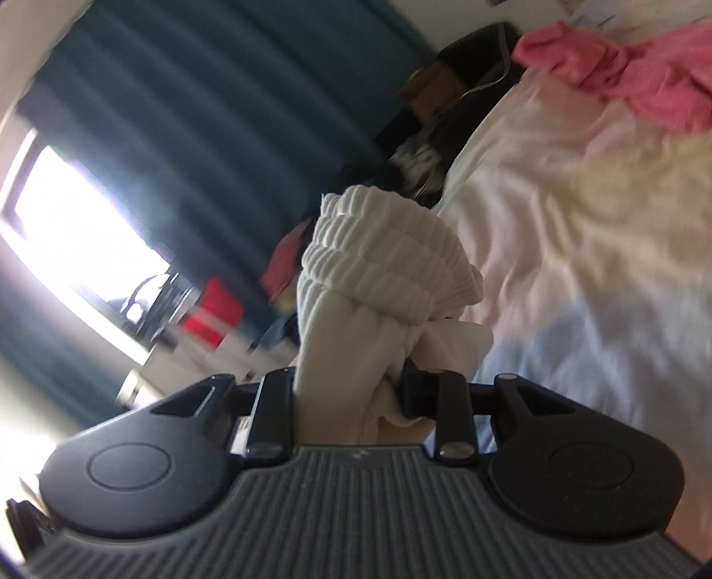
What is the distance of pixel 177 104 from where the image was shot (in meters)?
1.271

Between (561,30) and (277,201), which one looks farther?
(277,201)

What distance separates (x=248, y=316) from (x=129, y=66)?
1.491m

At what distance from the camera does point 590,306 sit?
0.978ft

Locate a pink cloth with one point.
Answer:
(623, 76)

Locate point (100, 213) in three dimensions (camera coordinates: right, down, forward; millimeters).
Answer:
(-1450, -368, 1380)

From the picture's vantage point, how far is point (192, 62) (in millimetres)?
1227

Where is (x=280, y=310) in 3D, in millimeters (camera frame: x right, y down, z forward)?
(-371, 138, 1466)

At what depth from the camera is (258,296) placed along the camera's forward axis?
1.615 meters

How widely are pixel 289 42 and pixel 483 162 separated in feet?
4.613

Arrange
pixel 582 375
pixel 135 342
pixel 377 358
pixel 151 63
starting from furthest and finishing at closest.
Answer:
pixel 135 342 > pixel 151 63 > pixel 582 375 > pixel 377 358

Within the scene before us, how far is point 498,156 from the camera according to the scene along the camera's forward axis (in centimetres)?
52.3

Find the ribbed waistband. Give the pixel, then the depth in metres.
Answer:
(392,250), 0.101 metres

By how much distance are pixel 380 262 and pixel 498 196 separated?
18.25 inches

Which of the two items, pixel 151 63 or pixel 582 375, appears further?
pixel 151 63

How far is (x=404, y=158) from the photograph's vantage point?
1.363 meters

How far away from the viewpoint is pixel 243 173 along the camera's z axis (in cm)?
147.3

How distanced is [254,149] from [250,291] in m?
0.707

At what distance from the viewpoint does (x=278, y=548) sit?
1.37 inches
